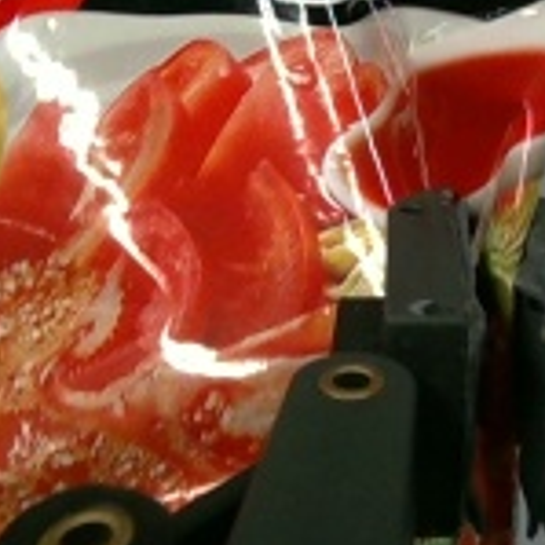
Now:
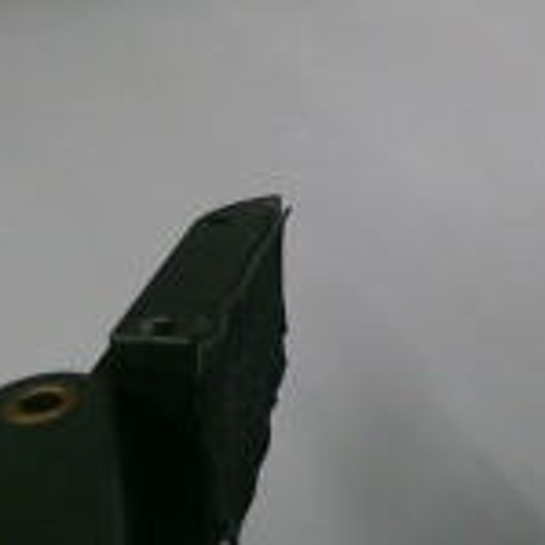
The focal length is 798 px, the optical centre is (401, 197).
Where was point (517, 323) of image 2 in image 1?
out of view
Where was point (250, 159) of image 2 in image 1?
hidden
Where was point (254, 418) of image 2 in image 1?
on the gripper
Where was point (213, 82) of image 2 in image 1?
hidden
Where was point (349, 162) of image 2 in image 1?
hidden
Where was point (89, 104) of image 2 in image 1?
hidden
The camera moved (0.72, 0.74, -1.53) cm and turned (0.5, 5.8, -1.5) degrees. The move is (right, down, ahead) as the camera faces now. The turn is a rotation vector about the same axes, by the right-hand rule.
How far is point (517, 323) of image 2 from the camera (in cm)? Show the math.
Match in image 1: out of view, so can't triangulate
Estimated depth: about 16.0 cm
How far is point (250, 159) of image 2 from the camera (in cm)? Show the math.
Match in image 1: hidden, so can't triangulate
Estimated depth: about 19.7 cm
